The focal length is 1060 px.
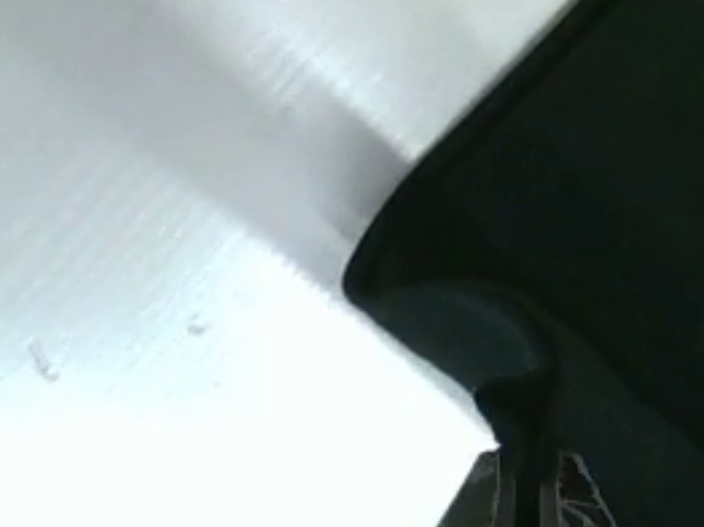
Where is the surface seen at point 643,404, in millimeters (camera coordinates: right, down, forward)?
(73, 35, 258)

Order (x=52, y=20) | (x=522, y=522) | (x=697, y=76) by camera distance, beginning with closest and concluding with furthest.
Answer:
1. (x=522, y=522)
2. (x=52, y=20)
3. (x=697, y=76)

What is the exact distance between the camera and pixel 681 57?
0.236m

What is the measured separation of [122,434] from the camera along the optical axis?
22.6 cm

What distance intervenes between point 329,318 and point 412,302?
18 millimetres

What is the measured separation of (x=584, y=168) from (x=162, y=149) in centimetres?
9.1

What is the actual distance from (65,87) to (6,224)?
0.028m

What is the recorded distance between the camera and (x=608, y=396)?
0.832ft

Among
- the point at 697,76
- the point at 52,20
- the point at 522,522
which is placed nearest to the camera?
the point at 522,522

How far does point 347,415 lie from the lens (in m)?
0.237

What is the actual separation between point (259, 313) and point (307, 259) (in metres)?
0.015

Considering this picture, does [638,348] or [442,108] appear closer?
[442,108]

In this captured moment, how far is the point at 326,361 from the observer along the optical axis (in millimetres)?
232

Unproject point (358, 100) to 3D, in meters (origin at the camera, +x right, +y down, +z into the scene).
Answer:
(0.002, -0.033, 0.220)

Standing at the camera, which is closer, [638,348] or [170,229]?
[170,229]

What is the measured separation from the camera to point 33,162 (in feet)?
0.687

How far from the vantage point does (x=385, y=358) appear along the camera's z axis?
0.236 metres

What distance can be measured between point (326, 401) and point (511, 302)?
1.86 inches

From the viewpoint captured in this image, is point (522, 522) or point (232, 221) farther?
point (232, 221)

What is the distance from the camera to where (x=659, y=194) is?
0.244 meters

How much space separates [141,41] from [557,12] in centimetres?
8.5

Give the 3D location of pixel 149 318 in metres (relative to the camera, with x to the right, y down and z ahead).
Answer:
(-0.040, 0.011, 0.221)

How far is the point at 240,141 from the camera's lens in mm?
217
